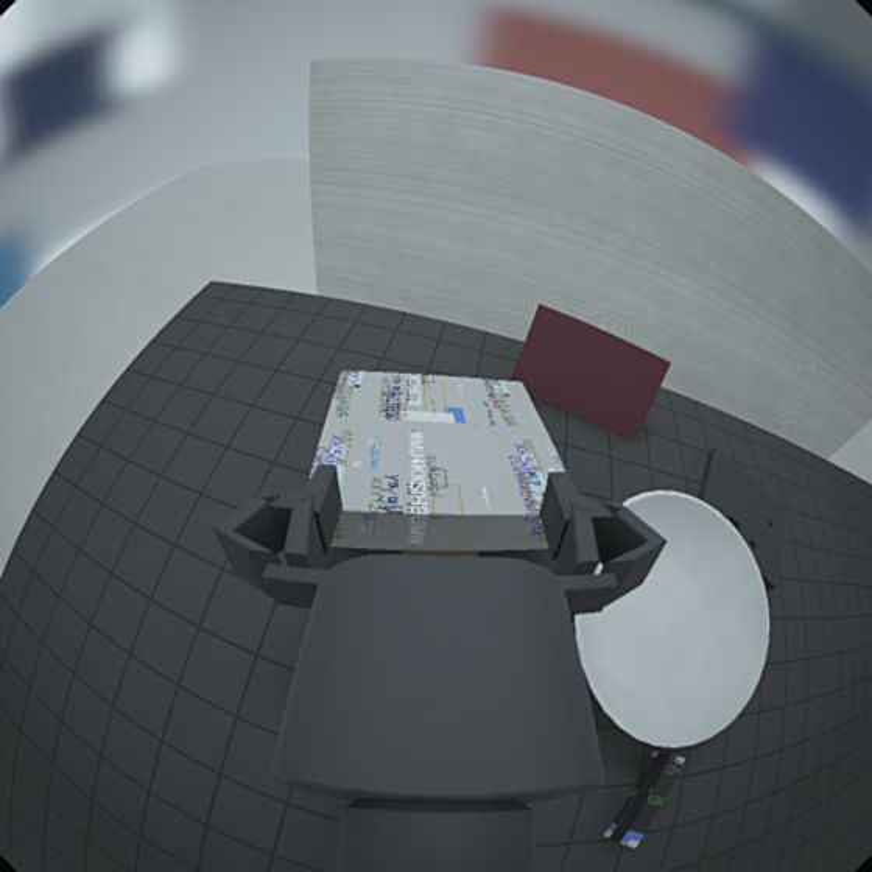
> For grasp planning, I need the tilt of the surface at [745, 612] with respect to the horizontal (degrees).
53
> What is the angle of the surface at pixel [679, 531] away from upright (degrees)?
43
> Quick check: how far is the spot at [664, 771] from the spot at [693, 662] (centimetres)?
8.8
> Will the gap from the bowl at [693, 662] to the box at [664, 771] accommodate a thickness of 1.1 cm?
yes
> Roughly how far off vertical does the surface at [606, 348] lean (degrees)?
29
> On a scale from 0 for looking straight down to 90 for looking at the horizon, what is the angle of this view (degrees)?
36
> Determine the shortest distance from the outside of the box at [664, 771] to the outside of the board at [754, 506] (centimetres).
18.3
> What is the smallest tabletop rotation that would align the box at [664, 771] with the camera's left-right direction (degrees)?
54
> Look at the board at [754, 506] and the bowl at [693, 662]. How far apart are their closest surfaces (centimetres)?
2.8
